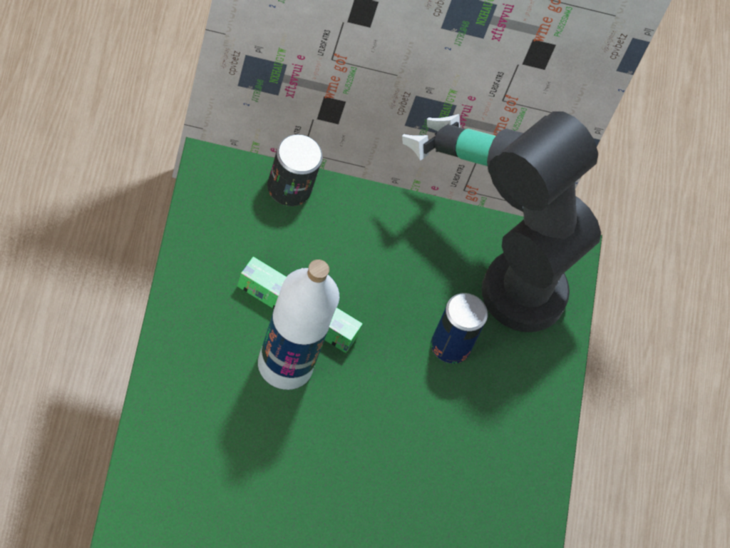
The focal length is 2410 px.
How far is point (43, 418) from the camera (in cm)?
434.4
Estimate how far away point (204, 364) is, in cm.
375.6
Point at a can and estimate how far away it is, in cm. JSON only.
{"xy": [294, 170], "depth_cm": 383.0}
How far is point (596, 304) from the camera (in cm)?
468.0
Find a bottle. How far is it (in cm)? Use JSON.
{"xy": [299, 326], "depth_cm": 358.2}
